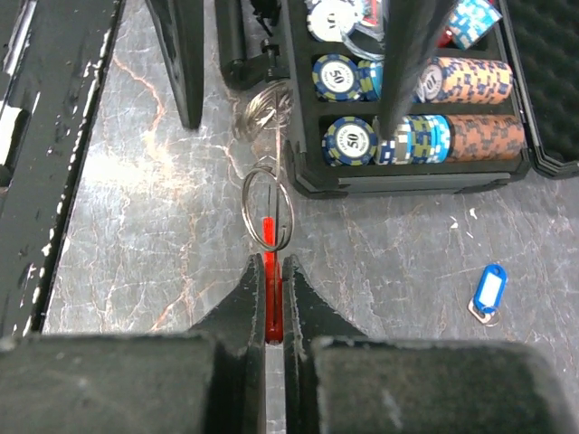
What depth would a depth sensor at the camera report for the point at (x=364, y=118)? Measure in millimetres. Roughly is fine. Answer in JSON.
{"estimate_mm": 314}

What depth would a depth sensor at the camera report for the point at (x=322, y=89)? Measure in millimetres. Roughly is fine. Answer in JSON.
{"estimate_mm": 303}

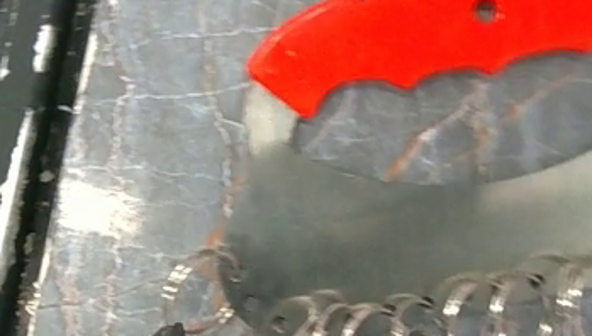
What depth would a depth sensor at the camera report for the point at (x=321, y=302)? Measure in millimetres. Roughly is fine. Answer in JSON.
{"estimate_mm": 189}

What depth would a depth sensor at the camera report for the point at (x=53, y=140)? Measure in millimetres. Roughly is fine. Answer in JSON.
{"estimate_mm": 182}

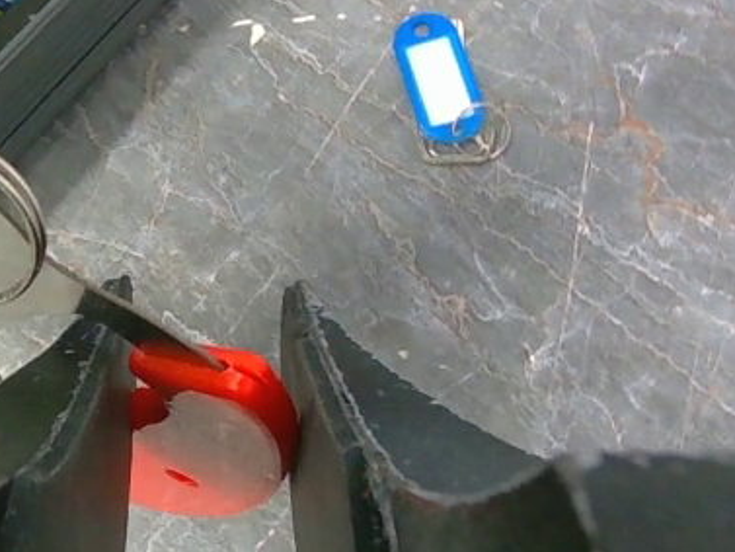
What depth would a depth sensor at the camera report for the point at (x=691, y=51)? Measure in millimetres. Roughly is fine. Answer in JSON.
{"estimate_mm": 292}

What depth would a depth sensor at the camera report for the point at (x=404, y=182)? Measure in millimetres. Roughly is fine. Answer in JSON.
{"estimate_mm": 281}

